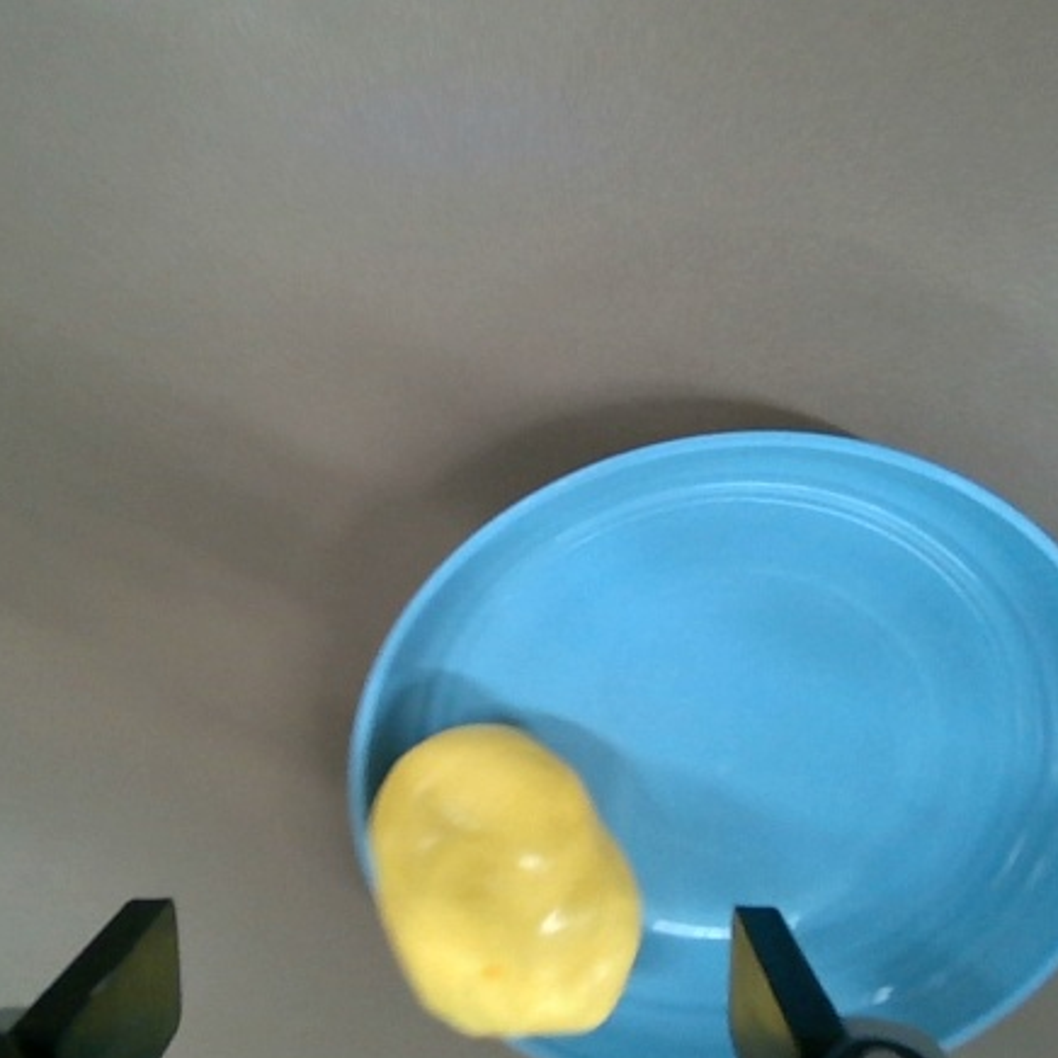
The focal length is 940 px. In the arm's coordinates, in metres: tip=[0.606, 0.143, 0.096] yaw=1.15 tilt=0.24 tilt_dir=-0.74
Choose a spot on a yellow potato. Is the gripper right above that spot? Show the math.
Yellow potato: at (503, 877)
Where the gripper would land: (496, 749)
Error right in the picture: about 0.003 m
Error up in the picture: about -0.025 m
Picture right, in the arm's axes = (cos(yaw), sin(yaw)) = (cos(1.15), sin(1.15)) = (0.408, 0.913)
Picture up, in the arm's axes = (-sin(yaw), cos(yaw)) = (-0.913, 0.408)
Move = error right * picture right + error up * picture up = 0.003 * (0.408, 0.913) + (-0.025) * (-0.913, 0.408) = (0.024, -0.007) m
New position = tip + move = (0.606, 0.143) + (0.024, -0.007) = (0.630, 0.136) m
Distance to move = sqrt(0.024^2 + (-0.007)^2) = 0.025 m
Lined up (within 0.02 m)? 0.025 >= 0.02, so no
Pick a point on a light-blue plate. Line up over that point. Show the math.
Light-blue plate: at (835, 702)
Where the gripper would land: (496, 749)
Error right in the picture: about 0.086 m
Error up in the picture: about -0.002 m
Picture right, in the arm's axes = (cos(yaw), sin(yaw)) = (cos(1.15), sin(1.15)) = (0.408, 0.913)
Picture up, in the arm's axes = (-sin(yaw), cos(yaw)) = (-0.913, 0.408)
Move = error right * picture right + error up * picture up = 0.086 * (0.408, 0.913) + (-0.002) * (-0.913, 0.408) = (0.037, 0.078) m
New position = tip + move = (0.606, 0.143) + (0.037, 0.078) = (0.643, 0.221) m
Distance to move = sqrt(0.037^2 + 0.078^2) = 0.086 m
Lined up before moving (within 0.02 m)? 0.086 >= 0.02, so no
